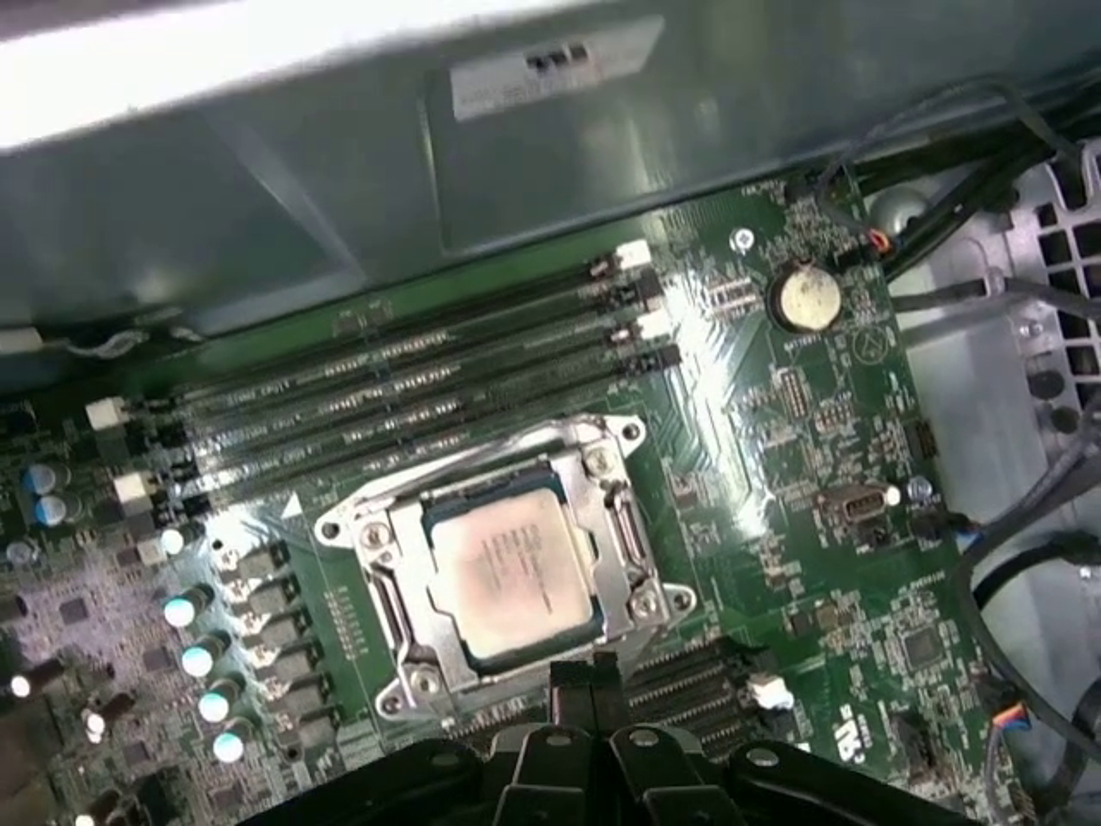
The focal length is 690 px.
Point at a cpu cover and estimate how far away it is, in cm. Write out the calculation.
Position in the image: (601, 525)
Opposite edges: (378, 615), (644, 526)
Apparent size = √((644 − 378)² + (615 − 526)²) = 280 px
Physical size ≈ 8.3 cm
Depth = focal length × physical size ÷ apparent size = 690 × 8.3 ÷ 280 = 20.5 cm
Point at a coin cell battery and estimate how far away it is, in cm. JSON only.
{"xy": [804, 298], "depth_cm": 21.1}
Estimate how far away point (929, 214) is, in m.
0.231
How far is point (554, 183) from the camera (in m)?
0.155
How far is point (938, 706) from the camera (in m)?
0.228
